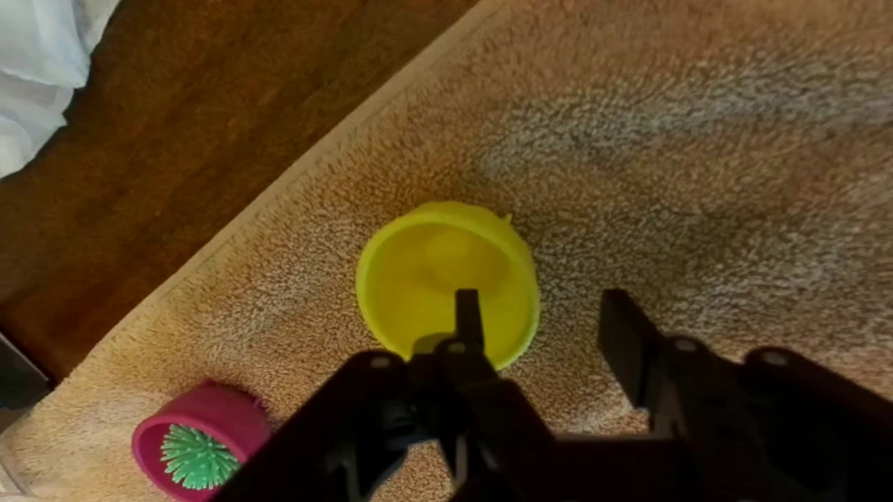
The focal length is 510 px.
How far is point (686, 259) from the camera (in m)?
0.18
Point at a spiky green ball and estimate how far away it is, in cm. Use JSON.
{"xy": [199, 457], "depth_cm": 23.1}
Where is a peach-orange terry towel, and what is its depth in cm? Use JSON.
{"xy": [698, 174], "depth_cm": 16.4}
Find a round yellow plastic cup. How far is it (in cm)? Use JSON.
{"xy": [432, 272], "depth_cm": 18.8}
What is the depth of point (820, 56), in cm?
14.3
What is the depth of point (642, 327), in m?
0.14
